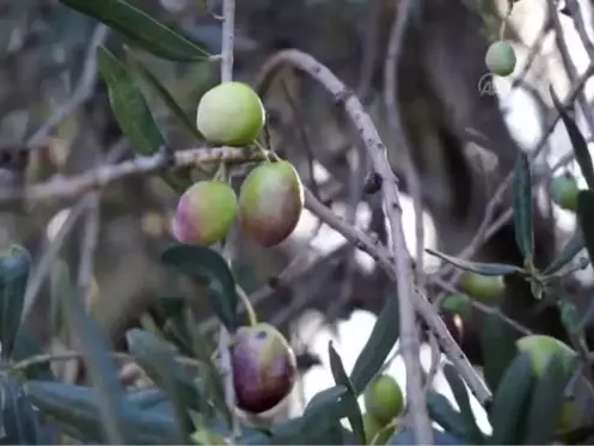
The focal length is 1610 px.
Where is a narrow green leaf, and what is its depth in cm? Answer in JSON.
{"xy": [135, 114], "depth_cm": 44.2}
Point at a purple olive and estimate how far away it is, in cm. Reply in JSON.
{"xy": [262, 367], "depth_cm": 39.4}
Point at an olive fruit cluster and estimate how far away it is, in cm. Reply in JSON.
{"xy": [257, 190], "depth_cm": 39.6}
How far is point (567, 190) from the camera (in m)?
0.565
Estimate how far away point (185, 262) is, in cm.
37.6
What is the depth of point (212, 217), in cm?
40.0
